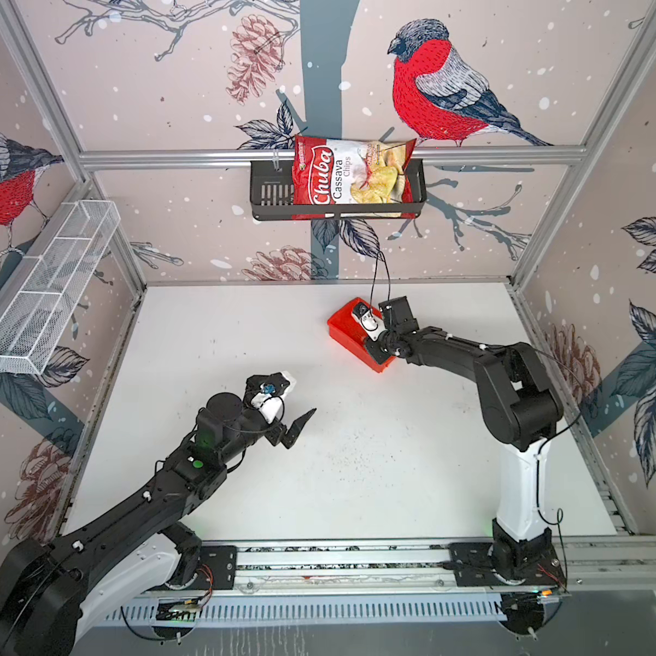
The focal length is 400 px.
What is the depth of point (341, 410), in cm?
95.5
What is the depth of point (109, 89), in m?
0.85
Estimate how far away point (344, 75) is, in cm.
85.0
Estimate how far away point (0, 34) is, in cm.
73.1
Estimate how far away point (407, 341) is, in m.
0.78
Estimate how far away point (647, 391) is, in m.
0.80
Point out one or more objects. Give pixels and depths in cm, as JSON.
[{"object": "red cassava chips bag", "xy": [328, 170], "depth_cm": 88.9}, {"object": "white wire mesh shelf", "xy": [23, 340], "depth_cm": 70.7}]
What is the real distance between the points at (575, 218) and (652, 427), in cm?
52.6
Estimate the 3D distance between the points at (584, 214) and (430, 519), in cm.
83.2
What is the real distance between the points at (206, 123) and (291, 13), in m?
0.29
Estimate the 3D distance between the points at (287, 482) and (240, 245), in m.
0.66
